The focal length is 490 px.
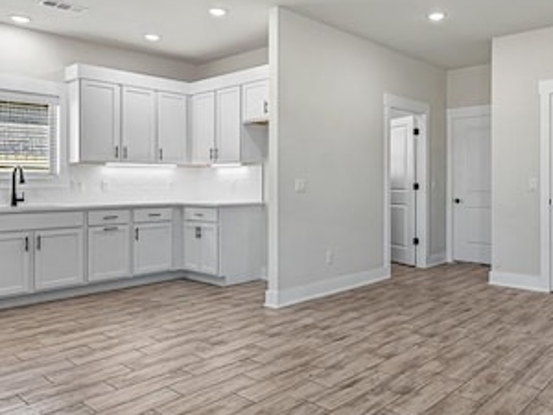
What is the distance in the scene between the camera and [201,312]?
4.52 metres

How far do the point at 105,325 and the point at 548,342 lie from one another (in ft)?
11.1

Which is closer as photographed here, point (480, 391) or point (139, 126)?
point (480, 391)

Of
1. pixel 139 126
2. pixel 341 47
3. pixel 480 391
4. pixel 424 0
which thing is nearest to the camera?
pixel 480 391

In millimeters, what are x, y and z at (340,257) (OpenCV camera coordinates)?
(700, 507, 5066)

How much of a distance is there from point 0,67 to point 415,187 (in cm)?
487

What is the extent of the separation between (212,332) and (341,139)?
2320mm

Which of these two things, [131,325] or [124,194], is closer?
[131,325]

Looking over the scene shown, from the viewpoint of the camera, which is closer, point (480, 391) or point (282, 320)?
point (480, 391)

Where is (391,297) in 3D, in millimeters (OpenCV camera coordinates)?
(1152, 870, 4680)

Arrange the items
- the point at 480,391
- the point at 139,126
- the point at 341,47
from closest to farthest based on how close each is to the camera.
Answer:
the point at 480,391, the point at 341,47, the point at 139,126

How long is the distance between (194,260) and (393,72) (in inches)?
126

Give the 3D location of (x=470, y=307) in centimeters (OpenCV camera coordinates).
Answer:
(177, 89, 420)

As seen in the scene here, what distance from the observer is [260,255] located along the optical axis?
19.2ft

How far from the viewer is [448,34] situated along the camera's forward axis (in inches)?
194

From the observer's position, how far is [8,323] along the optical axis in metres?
4.48

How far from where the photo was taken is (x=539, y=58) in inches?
180

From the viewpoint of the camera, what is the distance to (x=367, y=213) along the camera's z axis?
5351 millimetres

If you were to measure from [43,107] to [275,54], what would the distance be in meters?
2.76

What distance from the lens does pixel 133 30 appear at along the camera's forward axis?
5.44 meters

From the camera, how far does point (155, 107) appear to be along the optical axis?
6060mm

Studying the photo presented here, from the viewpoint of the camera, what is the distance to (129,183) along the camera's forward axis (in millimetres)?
6233

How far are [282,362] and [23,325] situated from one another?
94.3 inches
